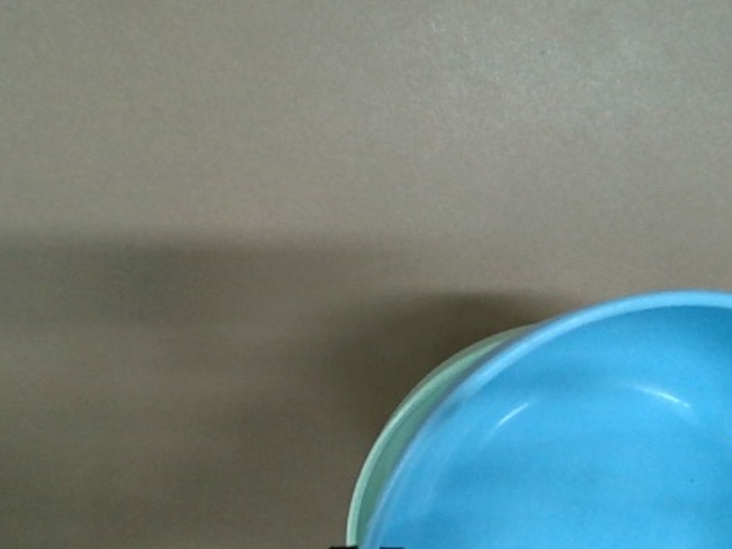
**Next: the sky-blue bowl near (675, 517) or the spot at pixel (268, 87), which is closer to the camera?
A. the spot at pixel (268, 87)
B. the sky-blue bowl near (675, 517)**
B

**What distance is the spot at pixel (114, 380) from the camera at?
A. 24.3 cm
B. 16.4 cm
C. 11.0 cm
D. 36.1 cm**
A

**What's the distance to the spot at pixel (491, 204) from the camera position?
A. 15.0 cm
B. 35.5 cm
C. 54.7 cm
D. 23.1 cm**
D

